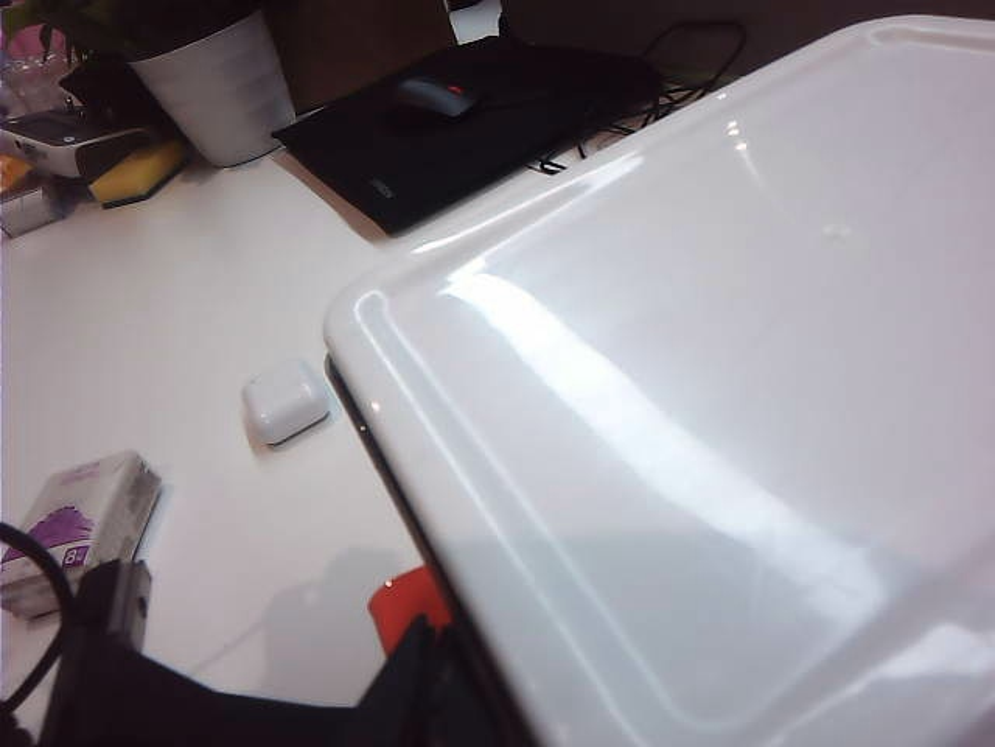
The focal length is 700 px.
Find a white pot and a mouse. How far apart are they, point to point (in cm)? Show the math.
White pot: pixel (219, 84), depth ≈ 77.5 cm
Mouse: pixel (429, 94), depth ≈ 65.5 cm
Difference across the image ≈ 24.8 cm
Depth difference = 77.5 - 65.5 = 12.0 cm
Distance = √(difference across the image² + depth difference²) = √(24.8² + 12.0²) = 27.6 cm
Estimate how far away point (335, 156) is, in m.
0.667
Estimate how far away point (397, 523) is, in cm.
31.9
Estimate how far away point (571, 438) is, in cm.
10.1
